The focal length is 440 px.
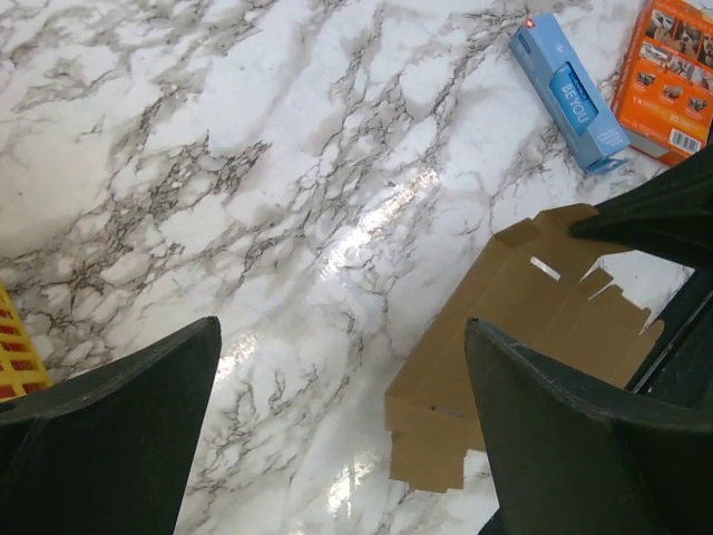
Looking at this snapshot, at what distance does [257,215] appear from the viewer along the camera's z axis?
0.390 metres

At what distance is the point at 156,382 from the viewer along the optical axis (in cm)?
10.3

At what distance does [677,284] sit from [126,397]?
0.514 m

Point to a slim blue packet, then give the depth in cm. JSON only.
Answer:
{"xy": [568, 90], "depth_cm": 43.6}

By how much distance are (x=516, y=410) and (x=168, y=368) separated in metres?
0.086

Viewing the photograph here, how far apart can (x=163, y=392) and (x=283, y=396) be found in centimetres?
26.8

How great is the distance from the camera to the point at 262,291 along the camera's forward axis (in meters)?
0.378

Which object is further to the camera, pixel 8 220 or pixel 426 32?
pixel 426 32

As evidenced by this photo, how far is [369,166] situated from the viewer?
0.414 metres

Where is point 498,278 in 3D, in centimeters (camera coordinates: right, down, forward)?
(8.9, 0.3, 27.8)

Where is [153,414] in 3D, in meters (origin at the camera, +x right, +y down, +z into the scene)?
(-0.048, 0.033, 0.102)

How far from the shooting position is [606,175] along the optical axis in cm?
45.3

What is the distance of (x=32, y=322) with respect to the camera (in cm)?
34.6

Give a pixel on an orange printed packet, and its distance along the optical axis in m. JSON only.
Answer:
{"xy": [671, 61], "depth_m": 0.462}

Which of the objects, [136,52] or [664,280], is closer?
[136,52]

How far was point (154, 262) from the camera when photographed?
369mm

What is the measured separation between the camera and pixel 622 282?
17.03 inches

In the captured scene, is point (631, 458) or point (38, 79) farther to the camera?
point (38, 79)

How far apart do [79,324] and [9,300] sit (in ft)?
0.169
